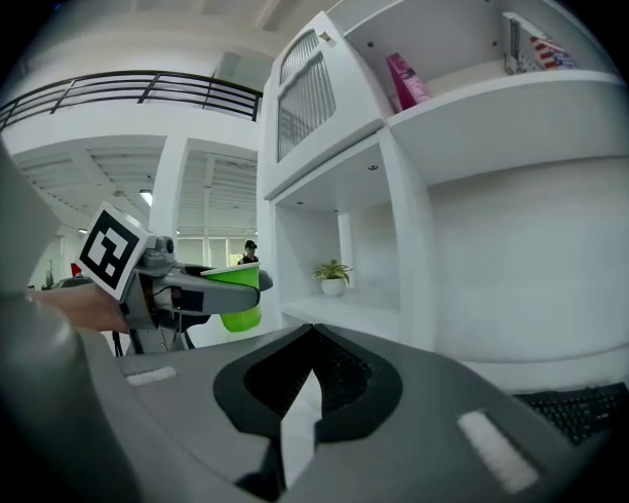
Measured in 3D, the distance from the point at (239, 191) to the point at (335, 287) is 294 cm.
Measured point to point, the point at (381, 189) and the point at (358, 316) are 25 cm apart.
Comparing how far the point at (381, 189) and the point at (335, 287) are from the camera, the farther is the point at (335, 287).
The estimated depth of the point at (421, 289) from the camera is 15 cm.
